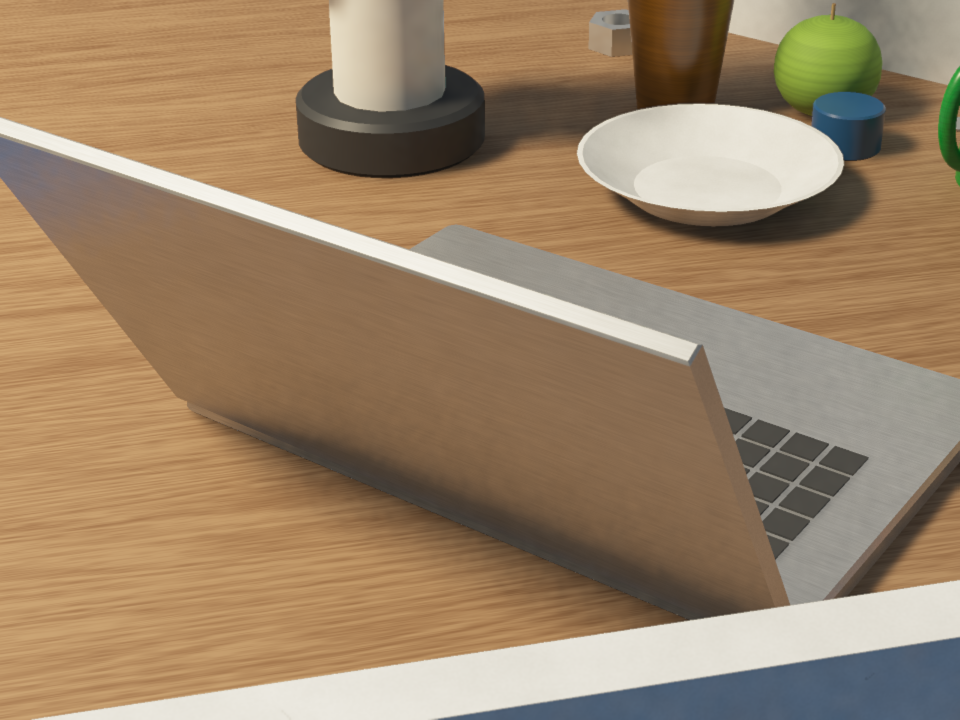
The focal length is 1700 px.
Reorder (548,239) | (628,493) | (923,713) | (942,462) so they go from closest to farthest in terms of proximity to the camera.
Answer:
1. (923,713)
2. (628,493)
3. (942,462)
4. (548,239)

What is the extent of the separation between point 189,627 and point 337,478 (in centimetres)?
11.4

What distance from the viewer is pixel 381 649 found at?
0.656m

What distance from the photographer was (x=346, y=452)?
73.1 cm

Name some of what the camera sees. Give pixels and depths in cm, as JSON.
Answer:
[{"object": "nut", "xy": [610, 33], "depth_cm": 119.7}, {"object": "laptop", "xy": [511, 385], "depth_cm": 57.0}]

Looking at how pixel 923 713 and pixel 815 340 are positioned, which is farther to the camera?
pixel 815 340

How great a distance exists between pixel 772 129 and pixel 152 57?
17.86 inches

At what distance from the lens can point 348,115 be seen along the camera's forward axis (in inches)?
40.41

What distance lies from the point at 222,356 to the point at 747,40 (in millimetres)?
642

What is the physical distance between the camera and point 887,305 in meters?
0.887

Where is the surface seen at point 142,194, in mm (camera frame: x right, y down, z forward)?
(-120, -59, 607)

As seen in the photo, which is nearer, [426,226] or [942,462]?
[942,462]

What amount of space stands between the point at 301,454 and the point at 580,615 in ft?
0.537

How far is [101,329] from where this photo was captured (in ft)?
2.869

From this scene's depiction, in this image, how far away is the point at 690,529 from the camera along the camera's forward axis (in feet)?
1.939

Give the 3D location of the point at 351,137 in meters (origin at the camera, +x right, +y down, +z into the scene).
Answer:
(-0.077, -0.133, 1.018)

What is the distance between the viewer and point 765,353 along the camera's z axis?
82.3 cm

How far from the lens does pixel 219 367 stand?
0.728 metres
